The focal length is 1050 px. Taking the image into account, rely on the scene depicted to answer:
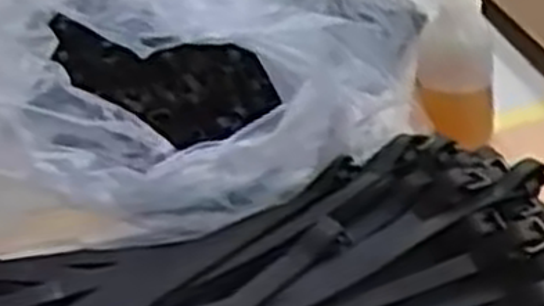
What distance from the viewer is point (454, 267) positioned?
615 millimetres

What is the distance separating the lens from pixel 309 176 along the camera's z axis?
68.8 cm

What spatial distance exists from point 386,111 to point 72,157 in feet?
0.790

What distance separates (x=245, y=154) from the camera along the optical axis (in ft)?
2.103

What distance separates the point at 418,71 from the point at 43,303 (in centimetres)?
35.5

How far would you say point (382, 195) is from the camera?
2.219 feet

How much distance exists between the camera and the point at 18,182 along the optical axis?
2.123 ft

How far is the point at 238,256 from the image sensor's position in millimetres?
642

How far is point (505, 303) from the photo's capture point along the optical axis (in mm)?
600

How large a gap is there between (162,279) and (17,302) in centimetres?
8.7

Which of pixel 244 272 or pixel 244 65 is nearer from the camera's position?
pixel 244 272

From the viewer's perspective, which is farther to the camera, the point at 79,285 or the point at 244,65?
the point at 244,65

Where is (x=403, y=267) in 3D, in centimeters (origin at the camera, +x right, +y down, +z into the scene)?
(7.7, 6.8, 61.8)

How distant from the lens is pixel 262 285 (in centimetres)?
61.9

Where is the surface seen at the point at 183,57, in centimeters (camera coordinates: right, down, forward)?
(-6.8, -7.4, 81.6)

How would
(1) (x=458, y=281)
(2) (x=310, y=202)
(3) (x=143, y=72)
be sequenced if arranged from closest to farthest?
(1) (x=458, y=281) → (2) (x=310, y=202) → (3) (x=143, y=72)

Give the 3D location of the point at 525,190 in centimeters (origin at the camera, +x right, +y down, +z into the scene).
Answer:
(15.4, 2.3, 64.1)

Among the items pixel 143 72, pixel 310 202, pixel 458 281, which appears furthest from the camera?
pixel 143 72

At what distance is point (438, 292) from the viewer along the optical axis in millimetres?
611

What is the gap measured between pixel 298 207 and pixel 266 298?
90mm

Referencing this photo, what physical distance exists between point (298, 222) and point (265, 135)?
0.061m

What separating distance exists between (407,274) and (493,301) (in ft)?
0.168

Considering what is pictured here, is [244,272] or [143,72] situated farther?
[143,72]
